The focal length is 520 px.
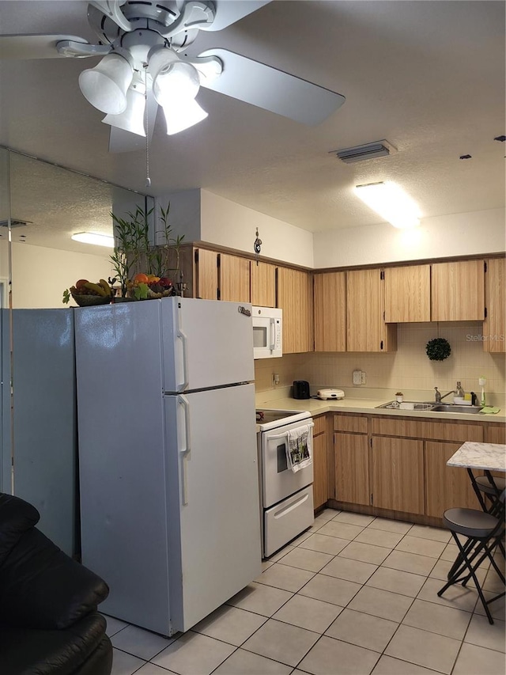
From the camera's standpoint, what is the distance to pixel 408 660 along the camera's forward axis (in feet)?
7.85

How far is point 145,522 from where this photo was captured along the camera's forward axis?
2.68 m

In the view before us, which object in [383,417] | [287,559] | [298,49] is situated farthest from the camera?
[383,417]

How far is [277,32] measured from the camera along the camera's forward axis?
1.75 meters

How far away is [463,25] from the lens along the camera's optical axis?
1.71 meters

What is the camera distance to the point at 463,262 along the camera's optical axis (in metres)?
4.29

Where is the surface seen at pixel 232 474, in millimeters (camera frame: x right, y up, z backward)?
(-119, -774, -2938)

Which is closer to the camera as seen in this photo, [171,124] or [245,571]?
[171,124]

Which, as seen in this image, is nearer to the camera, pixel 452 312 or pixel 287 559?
pixel 287 559

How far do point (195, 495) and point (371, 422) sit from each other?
2.10 meters

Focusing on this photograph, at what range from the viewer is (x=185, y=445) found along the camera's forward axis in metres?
2.59

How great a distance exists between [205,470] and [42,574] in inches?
35.5

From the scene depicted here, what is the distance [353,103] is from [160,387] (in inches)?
63.2

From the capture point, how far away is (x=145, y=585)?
267 centimetres

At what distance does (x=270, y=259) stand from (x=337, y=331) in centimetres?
106

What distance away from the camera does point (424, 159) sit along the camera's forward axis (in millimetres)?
2975

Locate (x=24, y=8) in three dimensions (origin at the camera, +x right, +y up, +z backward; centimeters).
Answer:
(-71, 102, -161)

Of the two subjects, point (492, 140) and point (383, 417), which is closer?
point (492, 140)

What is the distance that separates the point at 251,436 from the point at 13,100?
210 cm

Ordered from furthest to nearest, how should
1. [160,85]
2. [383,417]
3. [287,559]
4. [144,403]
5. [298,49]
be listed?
[383,417]
[287,559]
[144,403]
[298,49]
[160,85]

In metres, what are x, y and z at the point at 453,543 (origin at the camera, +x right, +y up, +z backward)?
(1.44, -1.48, -3.73)

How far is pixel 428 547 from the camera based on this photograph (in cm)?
367

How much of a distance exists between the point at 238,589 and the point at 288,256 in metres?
2.68
